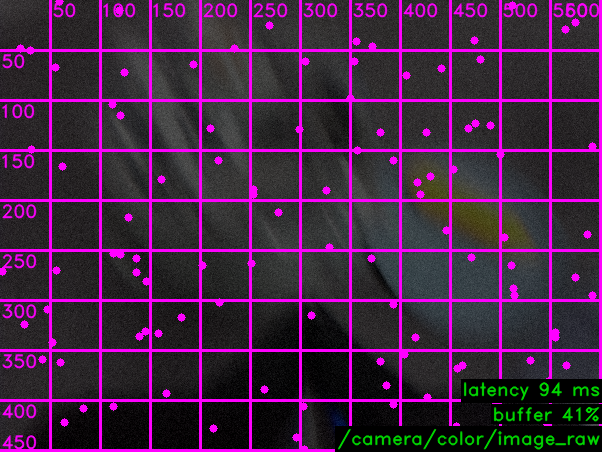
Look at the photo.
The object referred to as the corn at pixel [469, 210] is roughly 160 mm long.
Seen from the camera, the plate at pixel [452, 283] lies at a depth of 435 mm.
